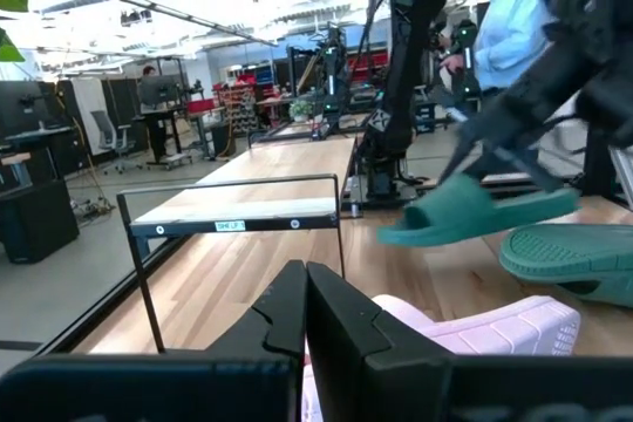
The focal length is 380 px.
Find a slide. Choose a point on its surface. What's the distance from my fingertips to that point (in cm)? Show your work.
Where the fingertips would meet: at (311, 280), depth ≈ 11.0 cm
Slide: at (478, 215), depth ≈ 41.7 cm
Forward = object depth - fingertip depth = 41.7 - 11.0 = 30.7 cm
Right of the fingertips ≈ 21.4 cm
Down from the fingertips ≈ -1.8 cm
Straight-line distance = sqrt(forward^2 + right^2 + down^2) = sqrt(30.7^2 + 21.4^2 + (-1.8)^2) = 37.5 cm
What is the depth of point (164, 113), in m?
4.46
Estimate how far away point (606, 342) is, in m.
0.33
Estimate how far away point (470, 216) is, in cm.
41.8
